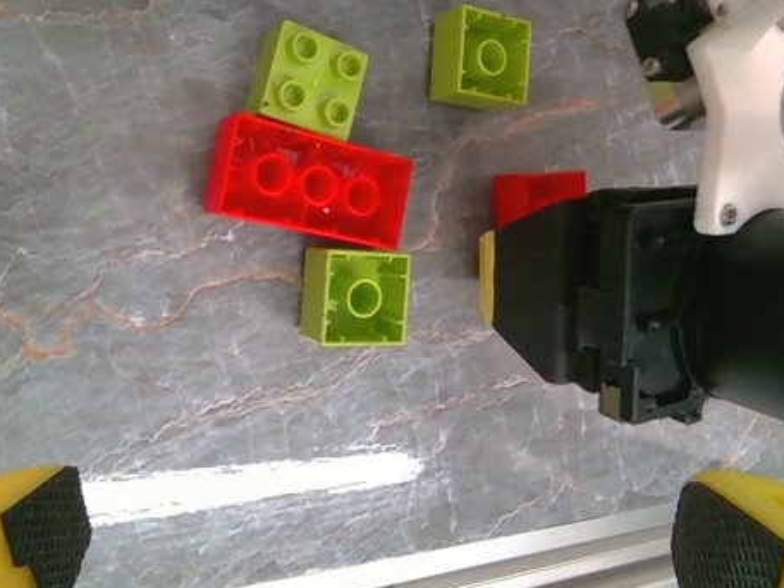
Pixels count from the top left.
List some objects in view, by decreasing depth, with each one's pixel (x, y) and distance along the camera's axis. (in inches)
green toy block: [480, 59], 10.1 in
green toy block: [351, 298], 9.2 in
green toy block: [305, 78], 8.6 in
red toy block: [263, 171], 8.3 in

